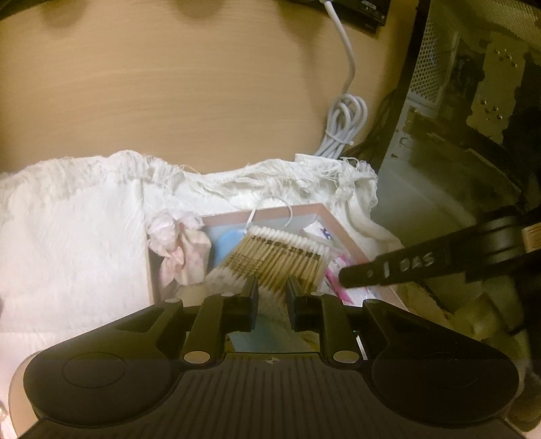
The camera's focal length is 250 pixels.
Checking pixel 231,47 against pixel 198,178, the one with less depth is pixel 231,47.
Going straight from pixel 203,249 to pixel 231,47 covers 0.21 metres.
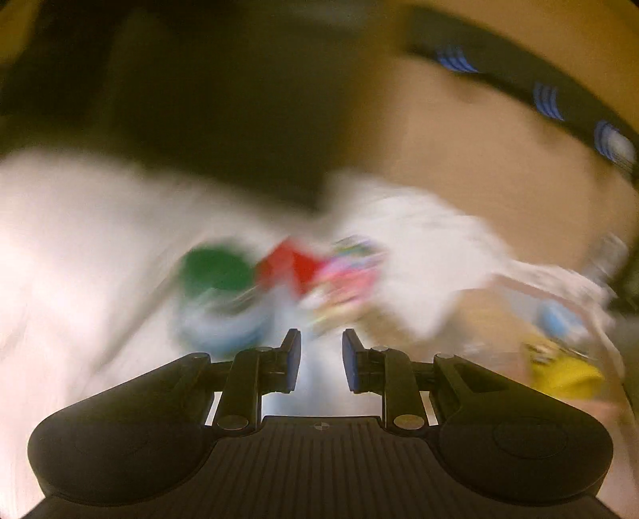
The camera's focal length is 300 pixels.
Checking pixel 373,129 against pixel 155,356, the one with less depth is pixel 155,356.
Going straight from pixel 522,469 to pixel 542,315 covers 0.41 metres.
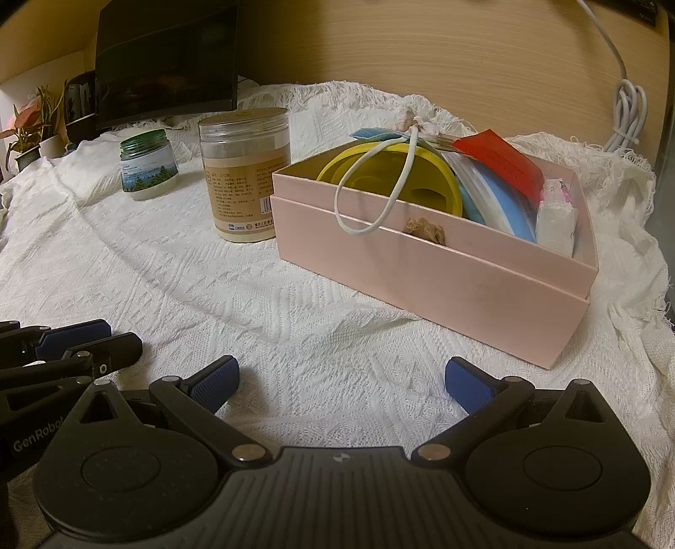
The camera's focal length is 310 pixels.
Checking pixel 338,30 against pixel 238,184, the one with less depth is pixel 238,184.
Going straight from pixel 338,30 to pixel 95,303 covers 0.47 metres.
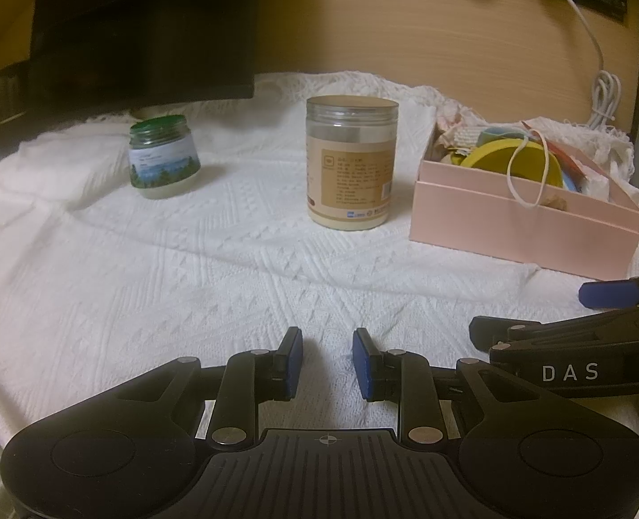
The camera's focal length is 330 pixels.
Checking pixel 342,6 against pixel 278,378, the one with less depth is pixel 278,378.
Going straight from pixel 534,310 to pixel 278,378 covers 0.19 metres.
